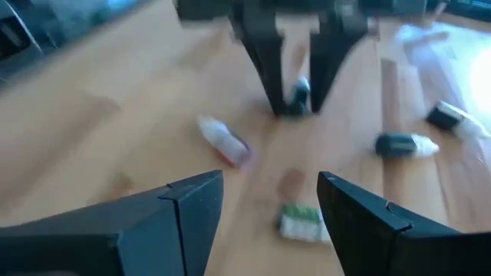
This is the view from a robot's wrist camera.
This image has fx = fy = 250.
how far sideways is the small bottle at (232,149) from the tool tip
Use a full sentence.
Measured left/right from the fingertips, the small bottle at (232,149) sits 2.2 centimeters left.

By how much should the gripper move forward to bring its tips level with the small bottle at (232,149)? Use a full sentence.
The remaining forward travel before the fingers are even with the small bottle at (232,149) is 6.0 centimeters.

